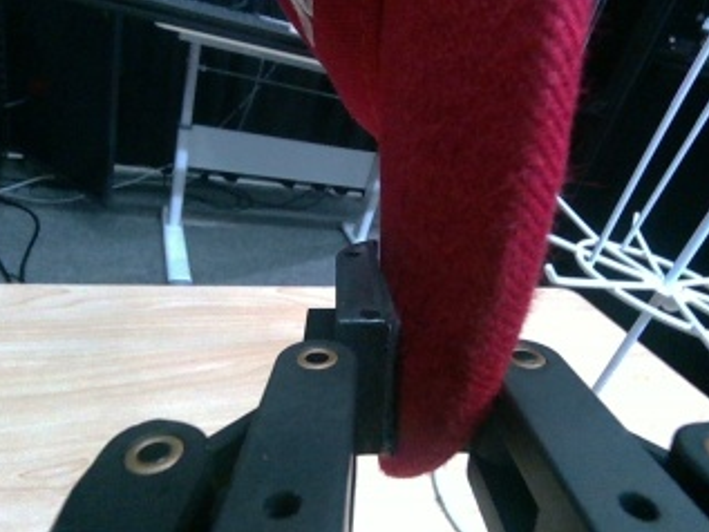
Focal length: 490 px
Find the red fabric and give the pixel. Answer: <477, 222>
